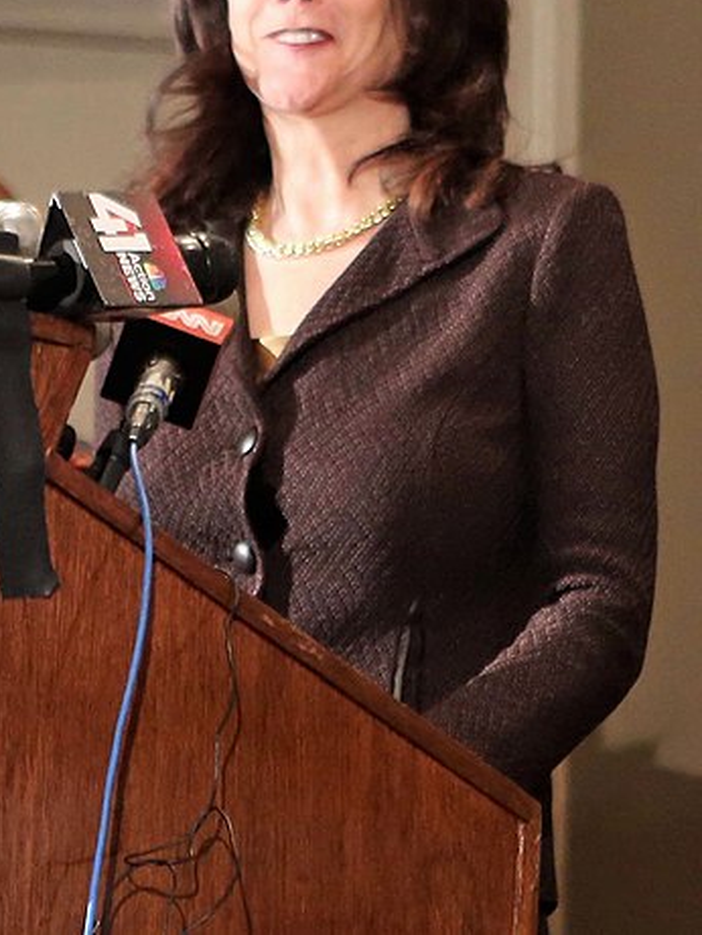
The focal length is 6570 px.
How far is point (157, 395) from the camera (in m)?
4.007
